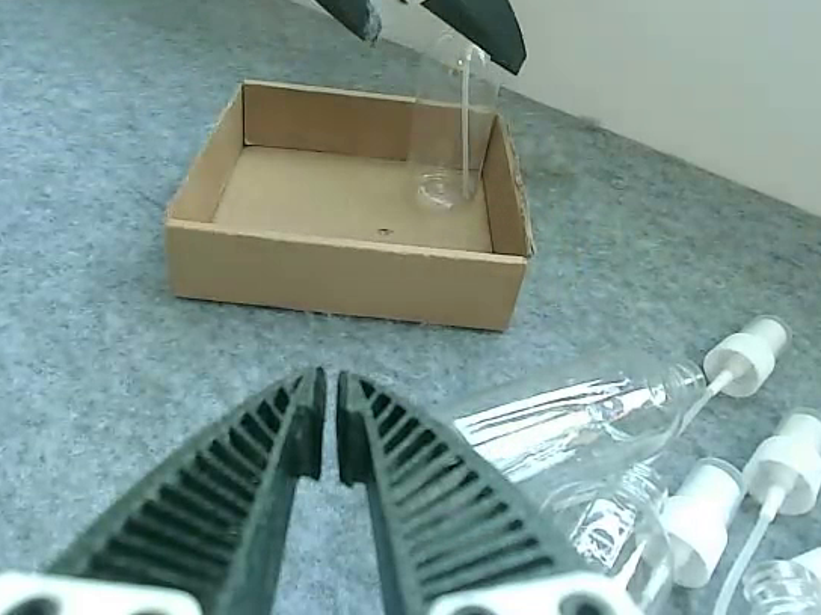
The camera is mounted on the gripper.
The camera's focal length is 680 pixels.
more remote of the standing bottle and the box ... The standing bottle.
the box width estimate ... 0.157m.
